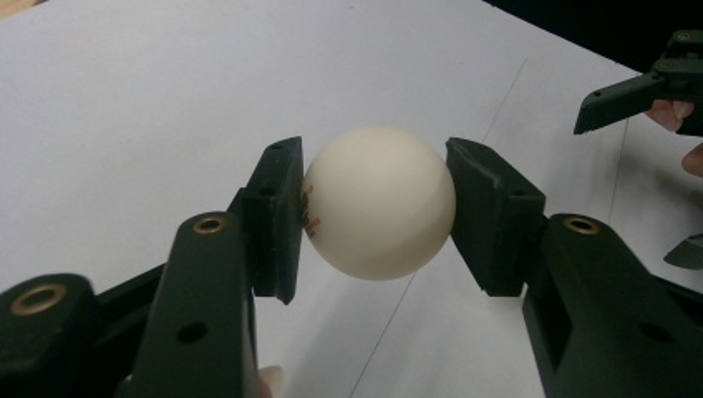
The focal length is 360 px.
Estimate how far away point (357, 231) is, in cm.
8.4
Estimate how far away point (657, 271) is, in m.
0.21
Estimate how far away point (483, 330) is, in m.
0.18
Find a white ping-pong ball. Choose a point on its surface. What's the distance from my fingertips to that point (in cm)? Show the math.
Where the fingertips would meet: at (367, 183), depth ≈ 10.8 cm
White ping-pong ball: at (378, 198), depth ≈ 8.2 cm
Forward = object depth - fingertip depth = 8.2 - 10.8 = -2.6 cm
Right of the fingertips ≈ 0.2 cm
Down from the fingertips ≈ 0.4 cm
Straight-line distance = √(forward² + right² + down²) = √((-2.6)² + 0.2² + 0.4²) = 2.6 cm
